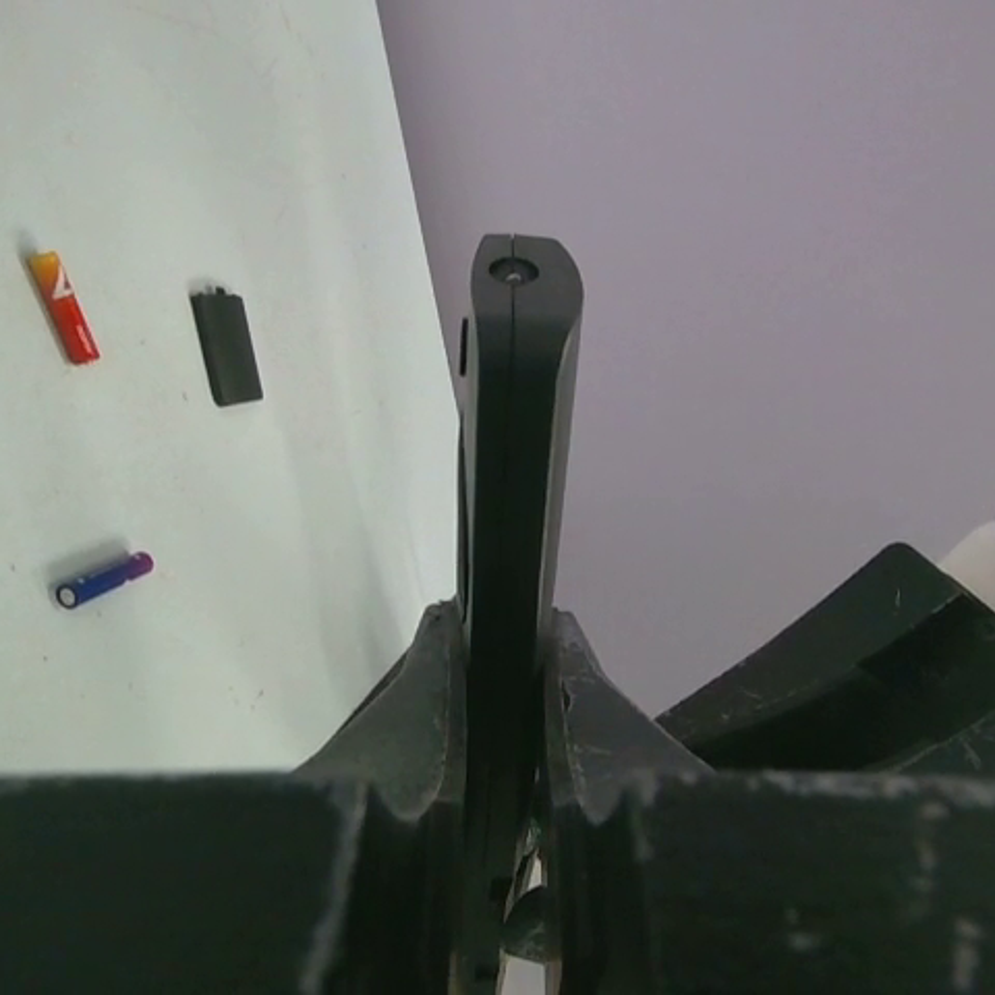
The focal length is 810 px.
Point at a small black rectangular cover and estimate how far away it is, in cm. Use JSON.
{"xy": [226, 345], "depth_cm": 41.3}
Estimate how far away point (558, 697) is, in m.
0.099
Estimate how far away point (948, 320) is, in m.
0.681
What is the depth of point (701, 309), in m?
0.736
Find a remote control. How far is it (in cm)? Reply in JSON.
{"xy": [519, 459], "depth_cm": 8.9}
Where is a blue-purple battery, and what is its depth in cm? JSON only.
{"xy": [106, 579], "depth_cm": 31.5}
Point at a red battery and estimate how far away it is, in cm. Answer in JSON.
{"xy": [65, 305], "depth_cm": 31.0}
